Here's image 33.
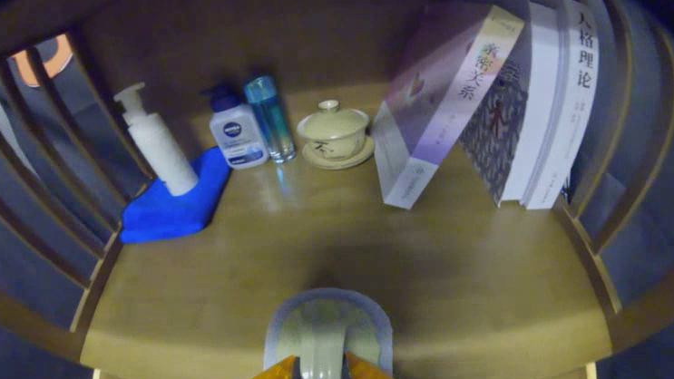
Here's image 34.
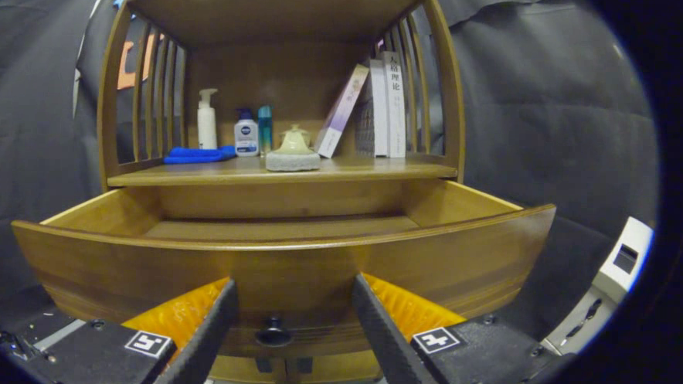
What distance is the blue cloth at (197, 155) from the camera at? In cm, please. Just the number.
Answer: 46.5
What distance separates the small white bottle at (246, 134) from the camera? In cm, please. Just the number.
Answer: 57.8
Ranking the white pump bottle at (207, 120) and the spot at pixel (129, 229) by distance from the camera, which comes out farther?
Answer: white pump bottle at (207, 120)
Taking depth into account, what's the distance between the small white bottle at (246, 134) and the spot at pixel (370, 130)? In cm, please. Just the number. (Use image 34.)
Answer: 30.7
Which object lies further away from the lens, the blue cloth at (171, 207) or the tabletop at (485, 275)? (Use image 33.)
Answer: blue cloth
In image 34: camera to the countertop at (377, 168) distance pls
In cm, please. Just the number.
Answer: 35.6
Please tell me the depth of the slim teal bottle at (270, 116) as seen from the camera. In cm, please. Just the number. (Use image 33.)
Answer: 34.7
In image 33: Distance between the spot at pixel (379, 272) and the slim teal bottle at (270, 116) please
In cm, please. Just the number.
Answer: 24.6
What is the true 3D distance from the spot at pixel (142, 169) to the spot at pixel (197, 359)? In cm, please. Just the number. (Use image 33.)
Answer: 35.5
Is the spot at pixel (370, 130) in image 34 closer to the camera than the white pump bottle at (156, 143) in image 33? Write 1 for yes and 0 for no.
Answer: 0
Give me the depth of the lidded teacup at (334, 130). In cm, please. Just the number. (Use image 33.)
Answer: 32.0
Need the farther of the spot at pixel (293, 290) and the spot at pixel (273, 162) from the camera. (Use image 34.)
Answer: spot at pixel (273, 162)
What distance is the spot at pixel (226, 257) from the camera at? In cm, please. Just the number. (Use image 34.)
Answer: 13.1
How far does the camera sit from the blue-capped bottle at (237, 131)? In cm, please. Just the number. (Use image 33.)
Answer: 35.2
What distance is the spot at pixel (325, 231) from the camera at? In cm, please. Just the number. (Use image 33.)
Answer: 28.3
